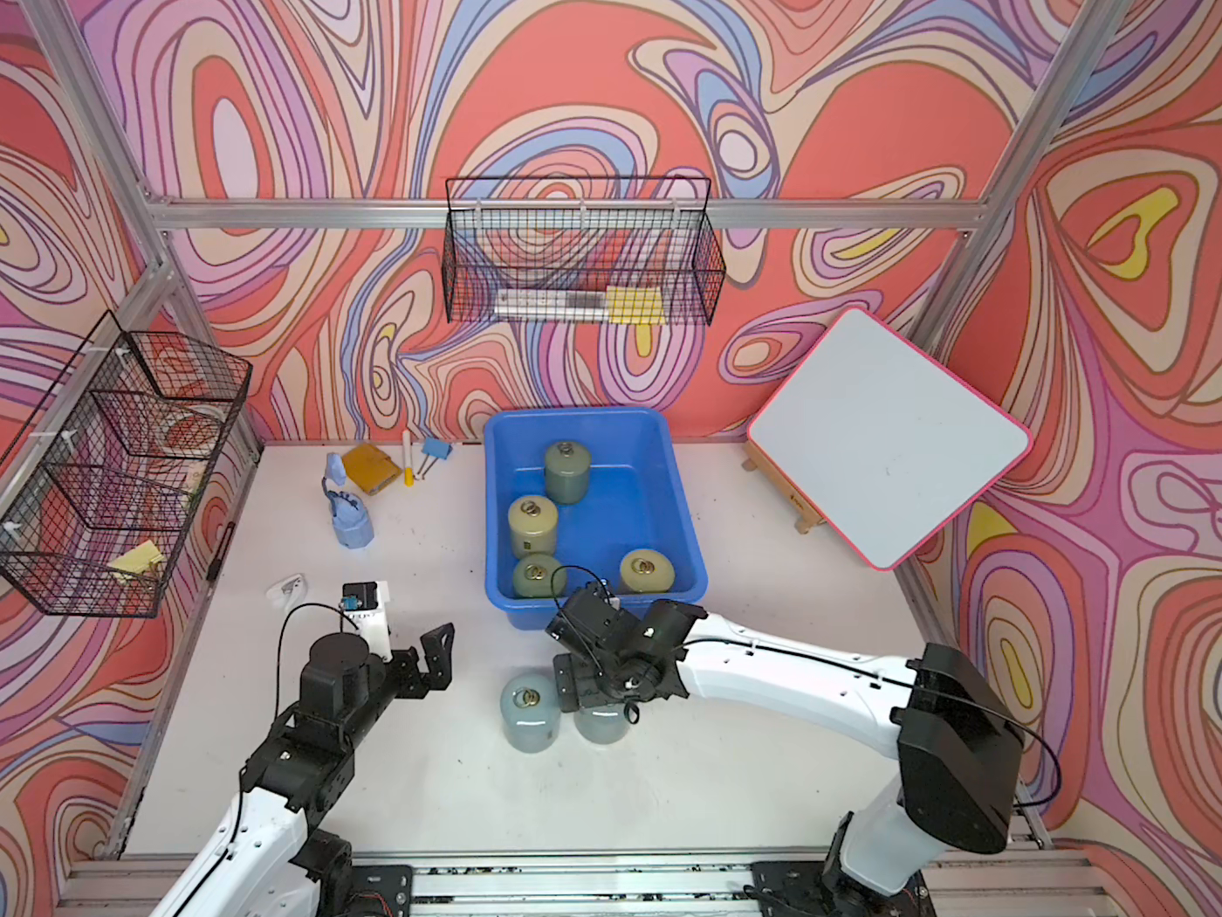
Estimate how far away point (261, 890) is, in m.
0.523
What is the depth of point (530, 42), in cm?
78.0
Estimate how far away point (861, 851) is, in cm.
60.7
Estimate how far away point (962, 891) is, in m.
0.773
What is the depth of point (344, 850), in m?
0.671
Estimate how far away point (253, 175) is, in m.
0.890
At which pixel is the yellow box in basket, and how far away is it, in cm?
(626, 305), 83.6 cm
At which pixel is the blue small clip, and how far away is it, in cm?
(435, 450), 121.5 cm
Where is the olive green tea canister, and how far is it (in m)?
(532, 520), 1.000 m
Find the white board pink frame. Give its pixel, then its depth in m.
(876, 459), 0.988 m
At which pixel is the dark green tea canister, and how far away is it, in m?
(568, 463), 1.086 m
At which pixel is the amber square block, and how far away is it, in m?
(372, 469), 1.168 m
